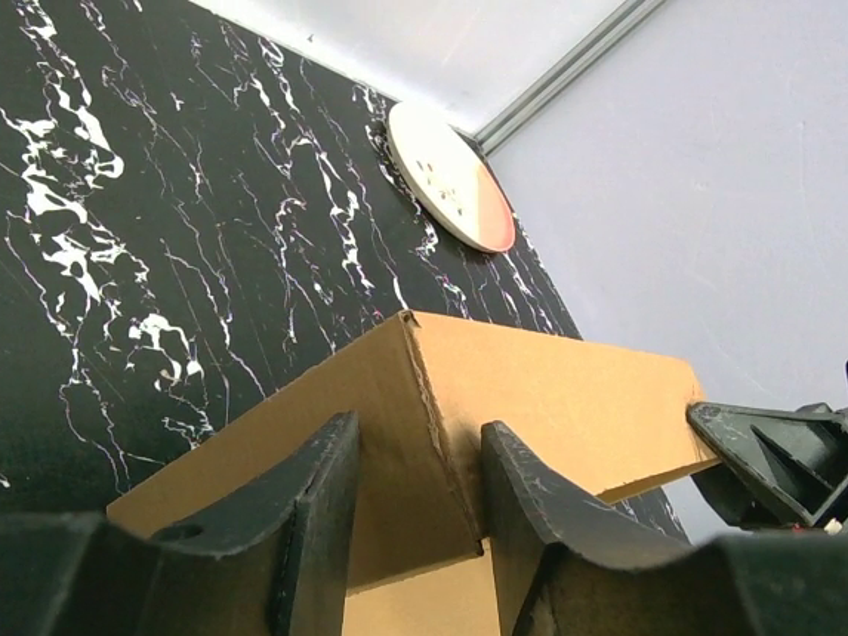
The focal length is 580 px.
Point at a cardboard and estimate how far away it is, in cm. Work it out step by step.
Location: (425, 377)
Edges: (361, 337), (445, 563)
Size in pixels = √((445 - 361)² + (563 - 337)²) = 241 px
Physical size ≈ 6.0 cm
Depth = focal length × physical size / size in pixels = 580 × 6.0 / 241 = 14.4 cm
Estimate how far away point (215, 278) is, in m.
0.351
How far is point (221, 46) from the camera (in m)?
0.479
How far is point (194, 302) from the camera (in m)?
0.331
